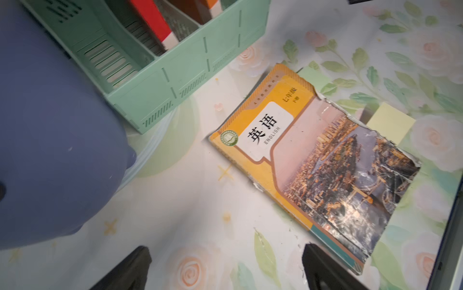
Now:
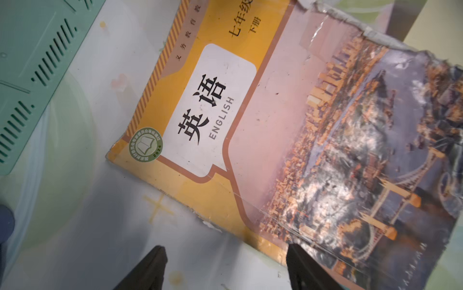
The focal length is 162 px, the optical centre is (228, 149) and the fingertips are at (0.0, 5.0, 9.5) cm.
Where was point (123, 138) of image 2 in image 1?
[218, 131]
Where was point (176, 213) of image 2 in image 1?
[234, 179]
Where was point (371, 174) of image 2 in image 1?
[347, 181]
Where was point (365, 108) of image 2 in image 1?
[346, 149]
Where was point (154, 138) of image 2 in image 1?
[233, 136]
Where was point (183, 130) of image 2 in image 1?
[251, 136]
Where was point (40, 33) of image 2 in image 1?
[194, 75]
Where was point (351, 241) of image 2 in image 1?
[334, 213]
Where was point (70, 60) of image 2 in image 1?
[195, 89]
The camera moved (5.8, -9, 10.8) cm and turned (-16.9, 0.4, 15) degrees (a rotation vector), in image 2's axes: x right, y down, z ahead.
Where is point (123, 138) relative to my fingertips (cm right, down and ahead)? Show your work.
In image 1: (218, 131)
Lens distortion: small
Corrected for the turn = (218, 131) rotated by (16.9, -0.4, -15) degrees = (205, 84)
Shift in x = 205 − 123 = 82 px
Pixels from centre = 205 − 228 = -23 px
Depth = (focal length × move right − pixels from centre × move ahead) / shift = (162 × 5.8 − (-23) × 10.8) / 82 = (939.6 − (-248.4)) / 82 = 1188 / 82 = 14.5 cm
Right of the camera = (x − centre x) × depth / focal length = (123 − 228) × 14.5 / 162 = -9.4 cm
Down from the camera = (y − centre y) × depth / focal length = (138 − 149) × 14.5 / 162 = -1.0 cm
Offset = (right, down, depth) − fingertips = (-9.4, -1.0, 14.5) − (0.0, 5.0, 9.5) = (-9.4, -6.0, 5.0) cm
Would closing now pinch that exact spot? no
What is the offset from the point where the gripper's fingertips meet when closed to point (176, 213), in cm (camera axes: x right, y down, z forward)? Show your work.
In image 1: (234, 179)
Lens distortion: small
Corrected for the turn = (234, 179) rotated by (16.9, -0.4, -15) degrees = (234, 129)
Shift in y = 129 − 213 = -84 px
Pixels from centre = 129 − 149 = -20 px
Depth = (focal length × move down − pixels from centre × move ahead) / shift = (162 × (-9) − (-20) × 10.8) / (-84) = (-1458 − (-216)) / (-84) = -1242 / (-84) = 14.8 cm
Right of the camera ≈ -4.8 cm
Down from the camera ≈ 5.5 cm
Offset = (right, down, depth) − fingertips = (-4.8, 5.5, 14.8) − (0.0, 5.0, 9.5) = (-4.8, 0.5, 5.3) cm
Would closing now pinch that exact spot? no
